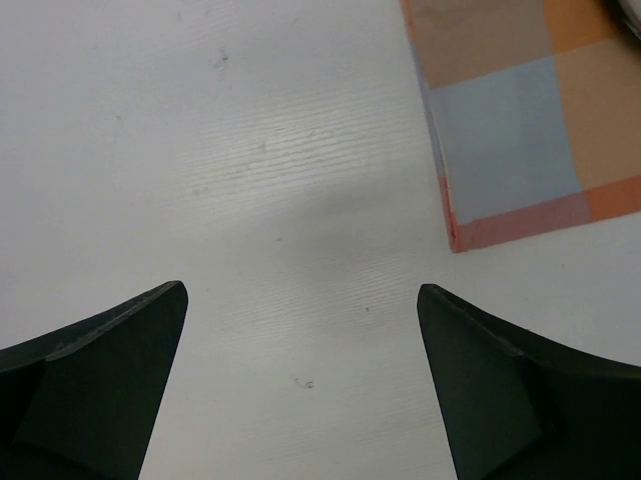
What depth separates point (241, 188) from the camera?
31.0 centimetres

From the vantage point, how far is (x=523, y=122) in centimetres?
29.2

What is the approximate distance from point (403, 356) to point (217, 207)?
7.78 inches

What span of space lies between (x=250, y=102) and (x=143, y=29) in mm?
96

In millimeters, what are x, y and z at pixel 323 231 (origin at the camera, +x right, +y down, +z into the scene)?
(6, -12, 314)

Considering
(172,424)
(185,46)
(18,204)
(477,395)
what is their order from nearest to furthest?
(477,395) < (185,46) < (18,204) < (172,424)

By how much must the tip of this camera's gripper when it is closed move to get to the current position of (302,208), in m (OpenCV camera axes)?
(-0.005, -0.047, 0.162)

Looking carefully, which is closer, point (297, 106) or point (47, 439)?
point (47, 439)

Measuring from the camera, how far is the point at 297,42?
0.288 m

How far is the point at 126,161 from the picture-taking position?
30.9 cm

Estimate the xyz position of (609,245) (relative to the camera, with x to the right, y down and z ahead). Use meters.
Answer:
(0.234, -0.001, 0.308)

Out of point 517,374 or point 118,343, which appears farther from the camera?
point 118,343

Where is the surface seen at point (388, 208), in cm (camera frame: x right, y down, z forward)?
(5.7, -3.0, 30.9)

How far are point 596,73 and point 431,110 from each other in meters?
0.122

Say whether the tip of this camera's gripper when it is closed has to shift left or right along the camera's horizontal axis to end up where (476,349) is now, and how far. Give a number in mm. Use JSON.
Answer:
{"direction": "right", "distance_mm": 45}

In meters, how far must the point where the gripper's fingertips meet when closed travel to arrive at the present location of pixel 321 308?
0.180

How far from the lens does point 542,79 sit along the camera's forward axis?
0.939 ft

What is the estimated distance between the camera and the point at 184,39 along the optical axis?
291 millimetres

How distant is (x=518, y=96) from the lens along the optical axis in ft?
0.948

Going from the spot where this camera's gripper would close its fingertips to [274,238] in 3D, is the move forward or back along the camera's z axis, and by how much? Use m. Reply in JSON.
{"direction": "forward", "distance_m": 0.167}

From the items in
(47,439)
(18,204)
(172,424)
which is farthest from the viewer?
(172,424)

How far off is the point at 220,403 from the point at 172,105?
0.831 feet

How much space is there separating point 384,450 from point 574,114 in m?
0.317

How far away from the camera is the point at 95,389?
0.089 meters

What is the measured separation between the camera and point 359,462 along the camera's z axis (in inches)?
13.79

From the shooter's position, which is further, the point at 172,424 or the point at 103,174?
the point at 172,424

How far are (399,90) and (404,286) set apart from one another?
0.501ft
